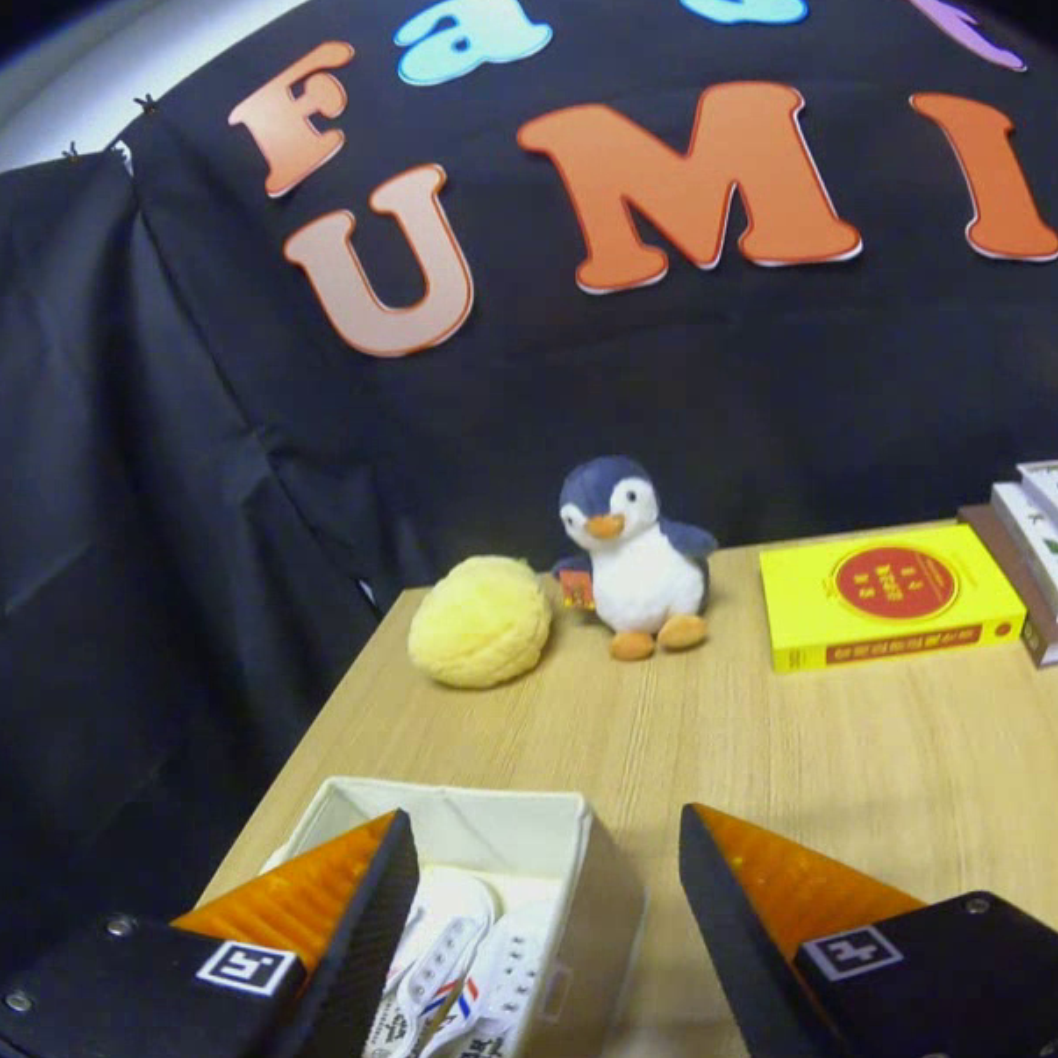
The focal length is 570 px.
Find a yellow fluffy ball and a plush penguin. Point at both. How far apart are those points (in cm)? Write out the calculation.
Yellow fluffy ball: at (479, 621), depth ≈ 58.2 cm
Plush penguin: at (634, 558), depth ≈ 56.8 cm
Gap across the image ≈ 17.2 cm
Depth gap = 58.2 − 56.8 = 1.4 cm
Total distance = √(gap across the image² + depth gap²) = √(17.2² + 1.4²) = 17.3 cm
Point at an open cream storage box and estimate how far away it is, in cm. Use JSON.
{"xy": [579, 915], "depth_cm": 23.5}
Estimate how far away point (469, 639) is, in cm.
58.3
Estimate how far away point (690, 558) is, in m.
0.568
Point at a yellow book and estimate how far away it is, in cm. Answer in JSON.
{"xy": [886, 595], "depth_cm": 49.2}
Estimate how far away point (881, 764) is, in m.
0.382
